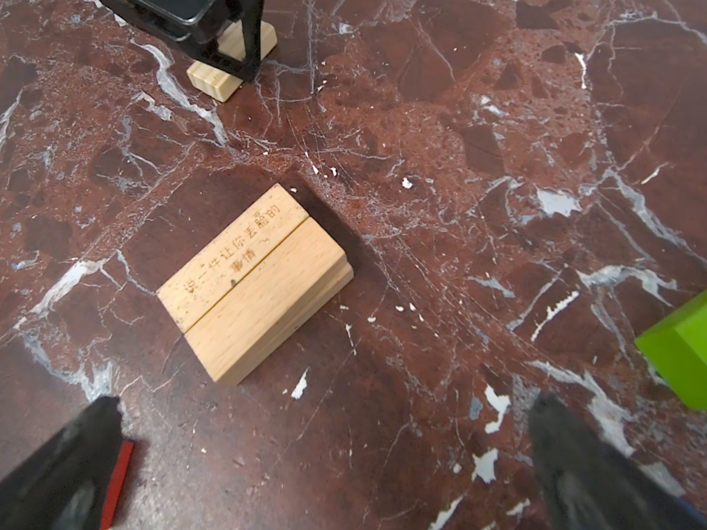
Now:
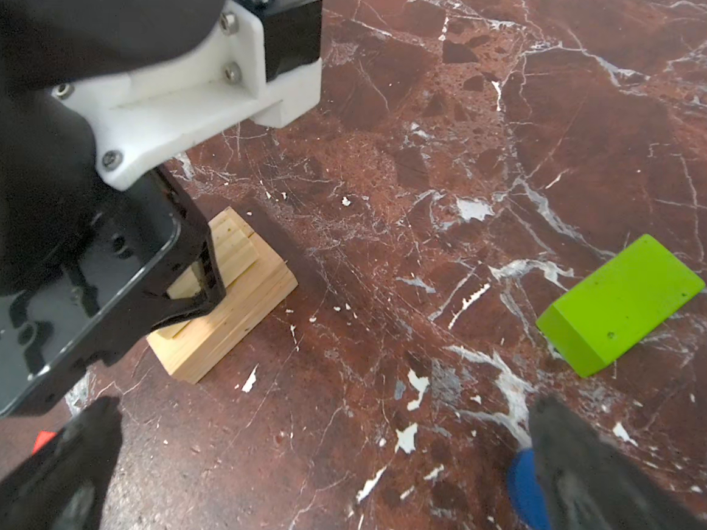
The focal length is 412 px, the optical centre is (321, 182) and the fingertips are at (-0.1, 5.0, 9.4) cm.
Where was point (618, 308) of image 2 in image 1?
out of view
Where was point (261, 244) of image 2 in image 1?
[313, 226]
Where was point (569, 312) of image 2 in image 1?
[694, 339]
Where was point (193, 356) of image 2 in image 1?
[233, 352]
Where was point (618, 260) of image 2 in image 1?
out of view
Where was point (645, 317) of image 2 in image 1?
out of view
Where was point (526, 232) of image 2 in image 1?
[620, 233]
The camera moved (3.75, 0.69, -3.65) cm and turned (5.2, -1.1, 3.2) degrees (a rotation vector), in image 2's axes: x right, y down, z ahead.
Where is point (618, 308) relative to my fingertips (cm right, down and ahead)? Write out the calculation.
Match in image 1: out of view, so can't triangulate
Depth by eye ≈ 18.4 cm
Right of the camera ≈ 13.4 cm
Down from the camera ≈ 5.3 cm
From the fingertips = (right, down, depth) − fingertips = (13.4, 5.3, 18.4) − (-0.1, 5.0, 9.4) = (13.5, 0.3, 9.0) cm
Is that point where the fingertips would close? no
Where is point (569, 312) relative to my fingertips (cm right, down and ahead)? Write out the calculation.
Match in image 1: (694, 339)
Lens distortion: small
With the camera's turn undone = (694, 339) rotated by (-5.2, 1.1, -3.2) degrees = (733, 364)
Parallax in x = 733 − 569 = 164 px
Pixels from centre = 733 − 321 = 412 px
Depth = (focal length × move right − pixels from centre × move ahead) ÷ parallax = (412 × 3.75 − 412 × (-3.65)) ÷ 164 = (1545 − (-1503.8)) ÷ 164 = 3048.8 ÷ 164 = 18.6 cm
Right of the camera ≈ 11.3 cm
Down from the camera ≈ 5.5 cm
From the fingertips = (right, down, depth) − fingertips = (11.3, 5.5, 18.6) − (-0.1, 5.0, 9.4) = (11.4, 0.5, 9.2) cm
Is that point where the fingertips would close? no
